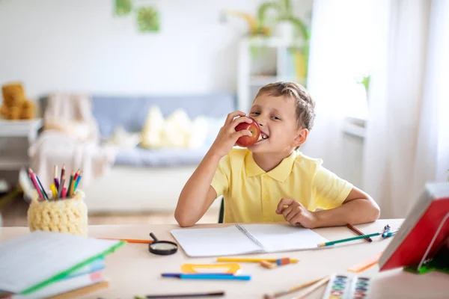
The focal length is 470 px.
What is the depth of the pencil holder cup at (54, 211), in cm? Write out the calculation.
Edges: (27, 213), (87, 213)
Physical span parallel to the image plane ~ 13.0 cm
Apparent span = 87 - 27 = 60 px
Depth = focal length * physical span / apparent span = 470 * 13.0 / 60 = 101.8 cm
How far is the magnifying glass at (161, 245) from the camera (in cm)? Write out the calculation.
Edges: (149, 234), (177, 247)
Physical span parallel to the image plane ~ 7.1 cm
Apparent span = sqrt((177 - 149)**2 + (247 - 234)**2) = 31 px
Depth = focal length * physical span / apparent span = 470 * 7.1 / 31 = 107.6 cm
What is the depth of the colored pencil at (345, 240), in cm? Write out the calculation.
Edges: (317, 245), (380, 234)
Physical span parallel to the image plane ~ 15.3 cm
Apparent span = sqrt((380 - 317)**2 + (245 - 234)**2) = 64 px
Depth = focal length * physical span / apparent span = 470 * 15.3 / 64 = 112.4 cm
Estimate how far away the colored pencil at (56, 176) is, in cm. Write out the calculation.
Edges: (54, 165), (57, 189)
Physical span parallel to the image plane ~ 5.4 cm
Apparent span = sqrt((57 - 54)**2 + (189 - 165)**2) = 24 px
Depth = focal length * physical span / apparent span = 470 * 5.4 / 24 = 105.8 cm
